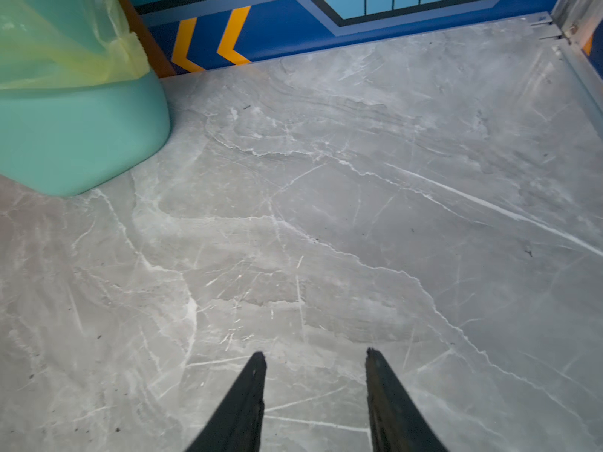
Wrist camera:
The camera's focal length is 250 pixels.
In this picture, how far from the camera is pixel (320, 35) (cm)? Round it.
Around 38 centimetres
How far does the camera sit from pixel (106, 118) (cm)? Round it.
Around 28 centimetres
Is pixel (379, 336) farther from the camera than pixel (405, 128), or is it the other way around?
Pixel (405, 128)
Between pixel (297, 29) and pixel (405, 128), how far is it (cm)? Round it.
Around 23 centimetres
